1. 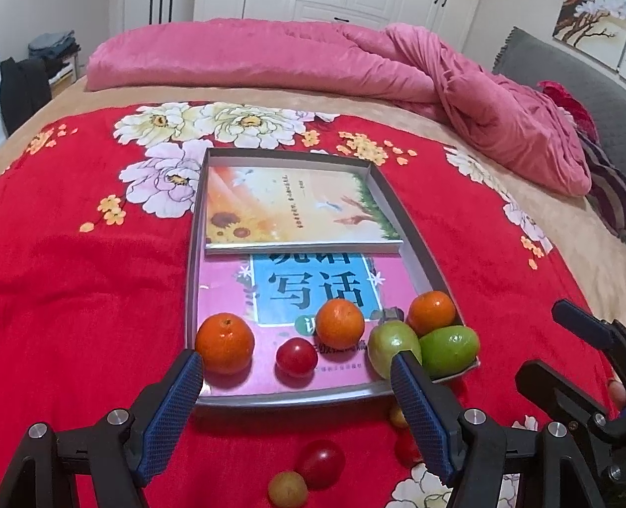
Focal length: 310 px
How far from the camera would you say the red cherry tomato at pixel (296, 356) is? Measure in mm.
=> 199 millimeters
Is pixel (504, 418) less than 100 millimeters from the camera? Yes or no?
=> No
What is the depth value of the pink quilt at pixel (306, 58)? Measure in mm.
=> 634 millimeters
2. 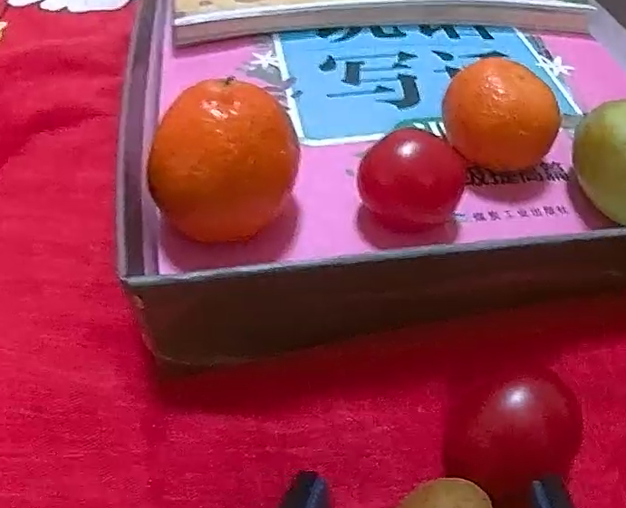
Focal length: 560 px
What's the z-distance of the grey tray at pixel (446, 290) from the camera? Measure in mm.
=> 130 millimeters
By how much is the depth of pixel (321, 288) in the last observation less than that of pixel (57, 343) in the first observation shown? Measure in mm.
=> 57 millimeters
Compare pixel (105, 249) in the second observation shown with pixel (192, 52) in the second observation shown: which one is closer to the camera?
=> Pixel (105, 249) in the second observation shown
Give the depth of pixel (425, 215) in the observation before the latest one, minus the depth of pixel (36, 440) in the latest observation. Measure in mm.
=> 262 millimeters
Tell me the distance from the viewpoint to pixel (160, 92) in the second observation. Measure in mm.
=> 200 millimeters
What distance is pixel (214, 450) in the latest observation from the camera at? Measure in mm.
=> 122 millimeters
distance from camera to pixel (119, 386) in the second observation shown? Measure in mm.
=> 130 millimeters
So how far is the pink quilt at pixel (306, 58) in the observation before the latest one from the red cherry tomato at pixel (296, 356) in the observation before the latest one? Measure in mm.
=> 696 millimeters
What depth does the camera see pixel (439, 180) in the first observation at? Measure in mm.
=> 451 millimeters
